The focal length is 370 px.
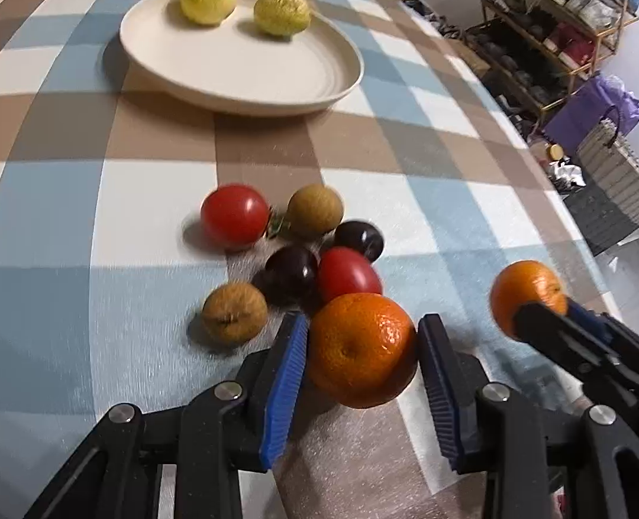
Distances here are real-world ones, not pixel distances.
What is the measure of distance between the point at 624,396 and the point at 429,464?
0.093 m

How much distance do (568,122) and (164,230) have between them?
1522 mm

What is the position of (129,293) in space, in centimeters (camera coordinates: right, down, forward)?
(-8.3, 1.6, 14.3)

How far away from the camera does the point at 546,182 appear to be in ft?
1.140

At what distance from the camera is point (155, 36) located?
228mm

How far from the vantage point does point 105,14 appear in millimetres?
234

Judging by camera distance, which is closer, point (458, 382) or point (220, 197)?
point (458, 382)

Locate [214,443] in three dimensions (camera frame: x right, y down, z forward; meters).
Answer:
(-0.023, 0.039, 0.067)

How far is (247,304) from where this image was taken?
5.39 inches

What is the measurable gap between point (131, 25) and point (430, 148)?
264 millimetres

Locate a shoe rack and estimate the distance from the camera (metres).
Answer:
[566, 16], 1.041 metres

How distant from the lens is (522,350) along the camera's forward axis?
204 mm

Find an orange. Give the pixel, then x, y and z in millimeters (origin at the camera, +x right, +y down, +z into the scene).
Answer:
[363,350], at (14, 30, 117)

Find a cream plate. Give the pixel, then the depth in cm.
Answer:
(229, 64), 24.3 cm

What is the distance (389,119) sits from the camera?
0.284 m

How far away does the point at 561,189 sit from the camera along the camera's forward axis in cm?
75.6

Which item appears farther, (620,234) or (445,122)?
(620,234)

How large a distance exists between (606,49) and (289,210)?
5.746 ft

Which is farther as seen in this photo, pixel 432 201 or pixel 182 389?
pixel 432 201

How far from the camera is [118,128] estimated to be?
0.182 metres
